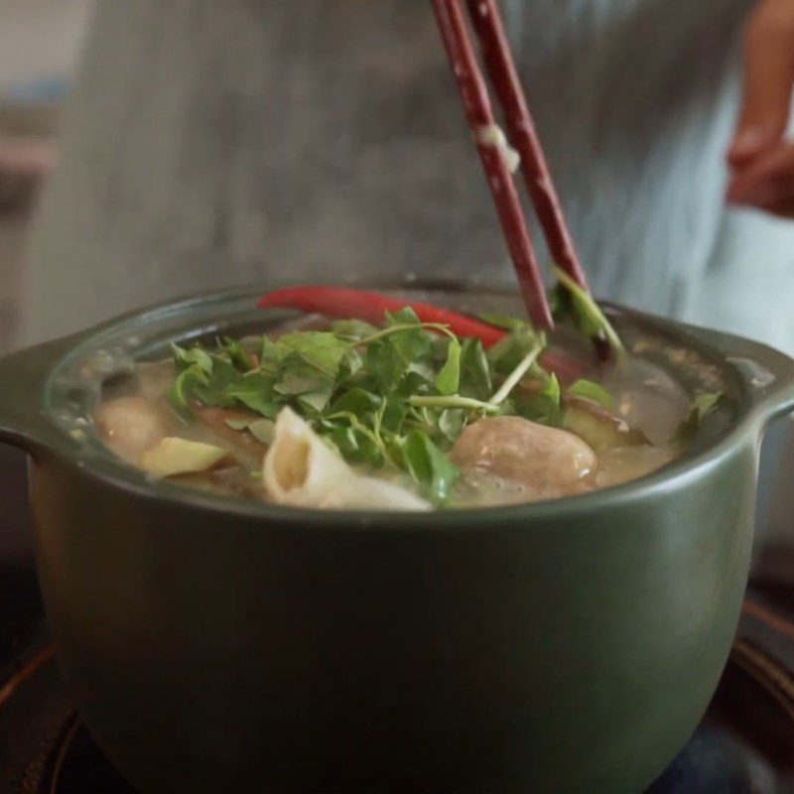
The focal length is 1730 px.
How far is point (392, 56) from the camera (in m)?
0.657
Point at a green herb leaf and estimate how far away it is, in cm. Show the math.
Location: (588, 313)
Edge pixels: (554, 268), (620, 353)
Apparent size = √((620 − 554)² + (353 − 268)²) = 108 px
Actual size ≈ 3.2 cm
Depth = focal length × actual size ÷ apparent size = 1730 × 3.2 ÷ 108 = 51.3 cm
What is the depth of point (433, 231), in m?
0.688
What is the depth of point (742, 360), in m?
0.468
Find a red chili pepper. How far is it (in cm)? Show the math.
Location: (382, 305)
Edge pixels: (263, 296), (585, 367)
Apparent size = √((585 − 263)² + (367 − 296)²) = 330 px
Actual size ≈ 10.0 cm
Depth = focal length × actual size ÷ apparent size = 1730 × 10.0 ÷ 330 = 52.4 cm
